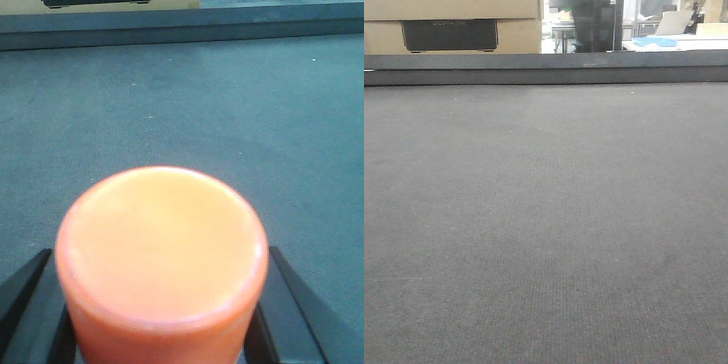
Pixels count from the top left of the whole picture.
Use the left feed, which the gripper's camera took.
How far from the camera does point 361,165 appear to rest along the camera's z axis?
59.4 cm

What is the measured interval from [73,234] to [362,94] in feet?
2.521

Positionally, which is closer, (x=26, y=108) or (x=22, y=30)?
(x=26, y=108)

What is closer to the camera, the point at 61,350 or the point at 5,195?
the point at 61,350

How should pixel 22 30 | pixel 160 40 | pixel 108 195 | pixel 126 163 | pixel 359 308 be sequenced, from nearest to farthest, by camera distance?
pixel 108 195
pixel 359 308
pixel 126 163
pixel 22 30
pixel 160 40

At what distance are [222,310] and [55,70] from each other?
0.781 m

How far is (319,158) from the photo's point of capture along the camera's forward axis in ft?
1.972

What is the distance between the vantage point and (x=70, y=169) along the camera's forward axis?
55.6 centimetres

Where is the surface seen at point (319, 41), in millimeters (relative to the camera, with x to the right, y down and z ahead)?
(315, -323, 885)

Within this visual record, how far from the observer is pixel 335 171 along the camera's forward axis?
0.583 m

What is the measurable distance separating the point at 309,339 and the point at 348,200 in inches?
19.75

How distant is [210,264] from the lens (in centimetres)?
8.2

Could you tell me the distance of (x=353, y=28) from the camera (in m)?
0.914

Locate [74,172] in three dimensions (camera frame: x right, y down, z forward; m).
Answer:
(-0.160, -0.014, 0.552)

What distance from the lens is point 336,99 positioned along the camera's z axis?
2.374ft

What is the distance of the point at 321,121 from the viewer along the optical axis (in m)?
0.671

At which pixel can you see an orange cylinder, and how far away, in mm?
[162,243], 85 mm

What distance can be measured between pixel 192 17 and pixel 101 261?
827 mm
